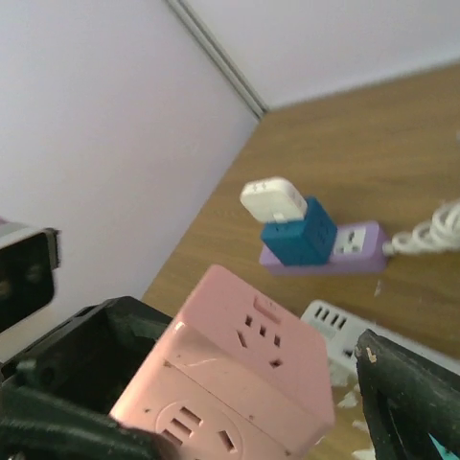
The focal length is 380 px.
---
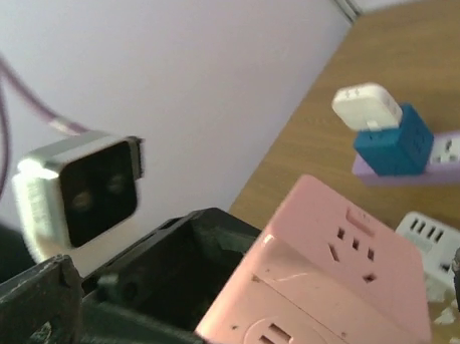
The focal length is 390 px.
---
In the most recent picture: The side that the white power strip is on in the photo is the right.
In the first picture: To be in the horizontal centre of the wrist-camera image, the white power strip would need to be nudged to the left.
